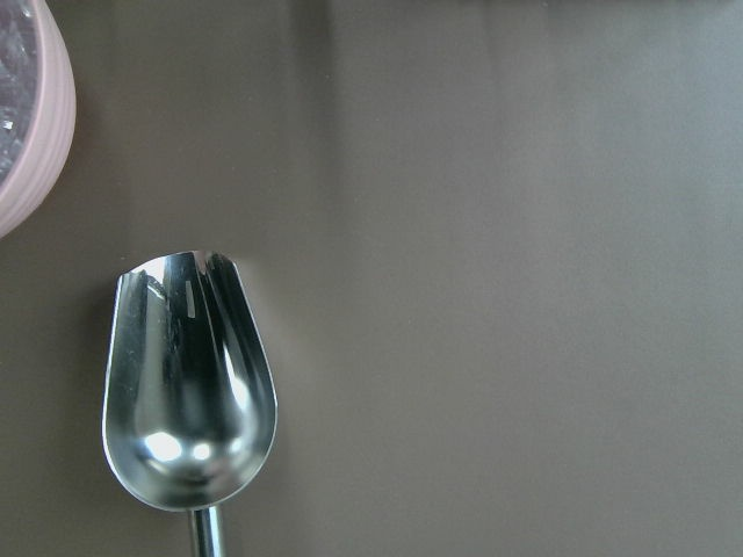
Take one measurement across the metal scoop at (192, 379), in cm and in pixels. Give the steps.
Real span ≈ 14.7 cm
Opposite edges: (182, 511), (202, 251)
Apparent span = √((202 - 182)² + (511 - 251)²) = 261 px
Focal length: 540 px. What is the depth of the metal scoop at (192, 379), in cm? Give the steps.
Distance from the camera = focal length × real span / apparent span = 540 × 14.7 / 261 = 30.4 cm
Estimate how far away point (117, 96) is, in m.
0.333
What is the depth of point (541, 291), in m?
0.342
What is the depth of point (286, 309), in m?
0.336
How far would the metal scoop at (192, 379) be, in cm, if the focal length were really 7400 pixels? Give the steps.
Distance from the camera = focal length × real span / apparent span = 7400 × 14.7 / 261 = 416.8 cm
